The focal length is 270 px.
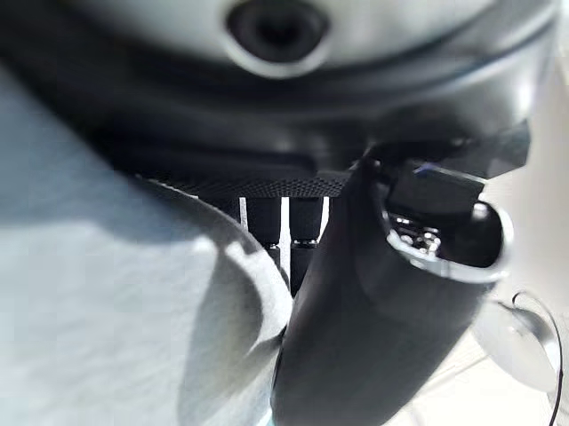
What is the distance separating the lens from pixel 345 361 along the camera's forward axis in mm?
72

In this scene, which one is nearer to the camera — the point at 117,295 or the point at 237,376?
the point at 117,295

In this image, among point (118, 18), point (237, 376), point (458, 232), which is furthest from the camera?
point (237, 376)

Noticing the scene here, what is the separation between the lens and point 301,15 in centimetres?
4.6

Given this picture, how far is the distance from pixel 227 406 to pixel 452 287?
88 mm

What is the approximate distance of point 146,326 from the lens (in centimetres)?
7.2

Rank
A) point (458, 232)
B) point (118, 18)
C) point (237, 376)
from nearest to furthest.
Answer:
point (118, 18), point (458, 232), point (237, 376)

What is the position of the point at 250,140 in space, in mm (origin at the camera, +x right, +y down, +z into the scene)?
(-11, -20, 65)

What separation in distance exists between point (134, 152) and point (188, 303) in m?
0.04

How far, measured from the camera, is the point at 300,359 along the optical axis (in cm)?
8.4

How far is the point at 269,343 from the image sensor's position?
103 mm

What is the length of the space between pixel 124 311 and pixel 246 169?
4.8 cm

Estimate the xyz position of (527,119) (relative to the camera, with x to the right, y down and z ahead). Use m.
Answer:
(0.053, -0.024, 0.062)

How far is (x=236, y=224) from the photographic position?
0.09 m

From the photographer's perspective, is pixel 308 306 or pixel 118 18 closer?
pixel 118 18

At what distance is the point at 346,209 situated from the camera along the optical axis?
2.73 inches

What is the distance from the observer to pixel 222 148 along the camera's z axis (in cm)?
6.7

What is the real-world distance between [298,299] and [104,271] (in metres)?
0.05

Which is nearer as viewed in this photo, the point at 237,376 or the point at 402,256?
the point at 402,256

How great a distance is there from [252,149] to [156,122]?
0.02 meters

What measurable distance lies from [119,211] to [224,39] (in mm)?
44

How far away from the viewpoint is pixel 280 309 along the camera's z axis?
106mm

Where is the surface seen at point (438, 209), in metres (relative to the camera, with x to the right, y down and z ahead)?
(0.037, -0.004, 0.071)
